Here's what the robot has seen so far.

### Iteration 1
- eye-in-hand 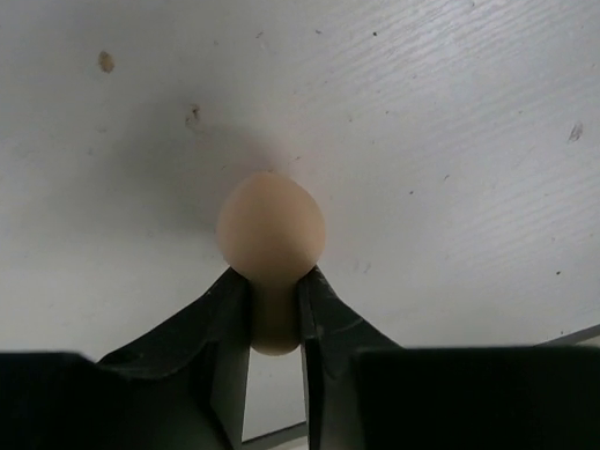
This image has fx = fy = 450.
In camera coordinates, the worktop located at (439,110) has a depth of 13.5 centimeters.

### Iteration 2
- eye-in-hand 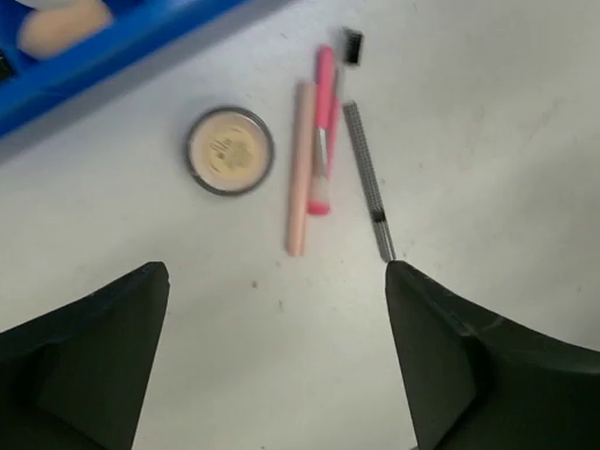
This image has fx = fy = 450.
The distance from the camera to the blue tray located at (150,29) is 23.2 centimeters.
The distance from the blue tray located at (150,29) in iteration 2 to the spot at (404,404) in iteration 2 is 35.6 centimeters.

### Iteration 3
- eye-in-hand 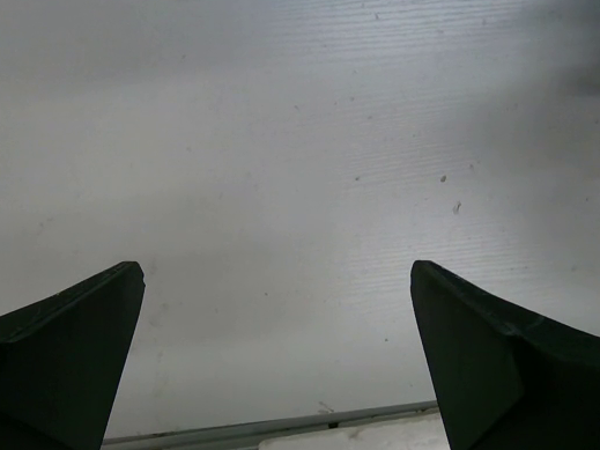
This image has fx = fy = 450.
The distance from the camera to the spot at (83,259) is 37.3 centimeters.
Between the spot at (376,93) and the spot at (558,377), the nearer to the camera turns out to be the spot at (558,377).

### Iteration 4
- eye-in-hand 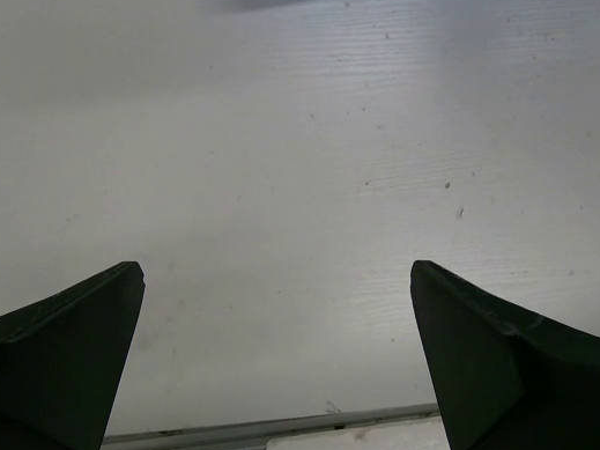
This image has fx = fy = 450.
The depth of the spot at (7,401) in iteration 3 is 7.9 centimeters.
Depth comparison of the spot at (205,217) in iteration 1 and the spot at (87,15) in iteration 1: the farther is the spot at (205,217) in iteration 1.
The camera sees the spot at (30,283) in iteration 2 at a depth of 33.1 centimeters.
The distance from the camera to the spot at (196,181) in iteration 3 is 36.0 centimeters.
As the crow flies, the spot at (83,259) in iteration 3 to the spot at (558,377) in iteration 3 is 37.5 centimeters.
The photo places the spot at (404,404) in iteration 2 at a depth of 40.2 centimeters.
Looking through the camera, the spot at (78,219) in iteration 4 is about 38.7 centimeters away.
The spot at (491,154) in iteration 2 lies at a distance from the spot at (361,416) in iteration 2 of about 24.8 centimeters.
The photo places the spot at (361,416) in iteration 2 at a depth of 39.8 centimeters.
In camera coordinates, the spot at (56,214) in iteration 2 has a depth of 32.3 centimeters.
